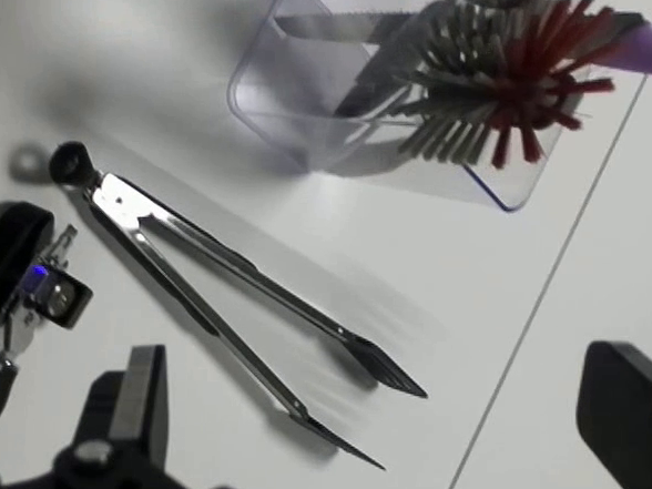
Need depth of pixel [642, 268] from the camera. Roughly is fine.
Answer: About 0.86 m.
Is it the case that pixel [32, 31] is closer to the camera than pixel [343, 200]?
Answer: Yes.
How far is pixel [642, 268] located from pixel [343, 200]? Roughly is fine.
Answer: About 0.44 m.
